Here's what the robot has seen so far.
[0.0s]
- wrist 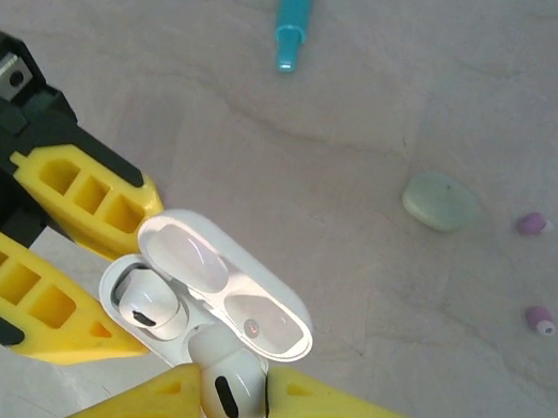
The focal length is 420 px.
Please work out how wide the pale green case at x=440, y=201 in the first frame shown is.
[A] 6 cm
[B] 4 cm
A
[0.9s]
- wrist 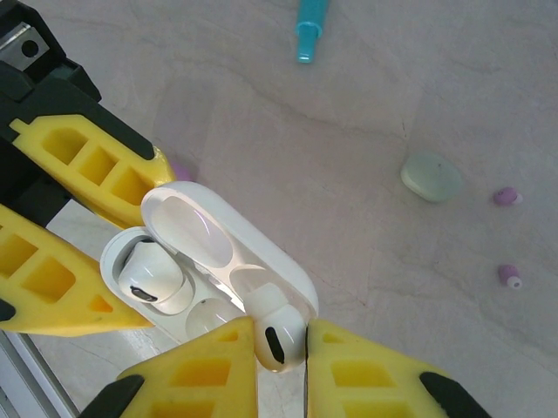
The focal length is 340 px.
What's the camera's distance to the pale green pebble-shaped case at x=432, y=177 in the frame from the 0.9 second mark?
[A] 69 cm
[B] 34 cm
B
